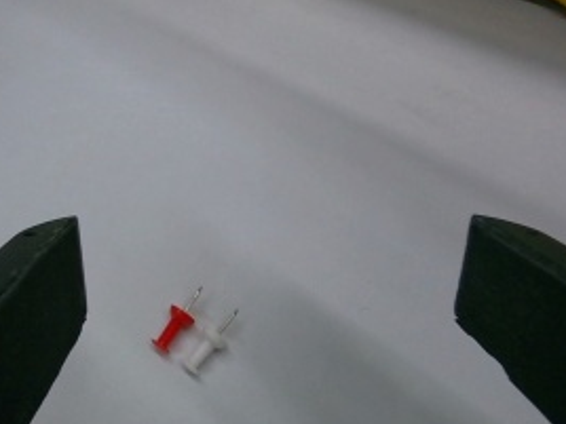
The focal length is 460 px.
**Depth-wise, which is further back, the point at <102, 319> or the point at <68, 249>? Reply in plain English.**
Of the two, the point at <102, 319> and the point at <68, 249>, the farther is the point at <102, 319>.

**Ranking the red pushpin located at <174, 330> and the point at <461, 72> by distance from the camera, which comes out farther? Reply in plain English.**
Of the red pushpin located at <174, 330> and the point at <461, 72>, the one sitting further away is the point at <461, 72>.

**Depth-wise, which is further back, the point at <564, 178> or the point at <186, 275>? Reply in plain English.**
Comparing the point at <564, 178> with the point at <186, 275>, the object at greater depth is the point at <564, 178>.

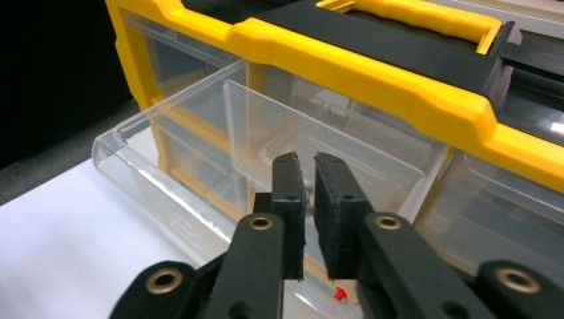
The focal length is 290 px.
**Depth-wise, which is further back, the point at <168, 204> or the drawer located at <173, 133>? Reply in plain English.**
Of the two, the point at <168, 204> and the drawer located at <173, 133>, the farther is the drawer located at <173, 133>.

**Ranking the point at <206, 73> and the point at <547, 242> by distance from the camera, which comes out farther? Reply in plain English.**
Of the point at <206, 73> and the point at <547, 242>, the one sitting further away is the point at <206, 73>.

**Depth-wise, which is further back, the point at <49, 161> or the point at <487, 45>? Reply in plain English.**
Comparing the point at <49, 161> with the point at <487, 45>, the object at greater depth is the point at <49, 161>.

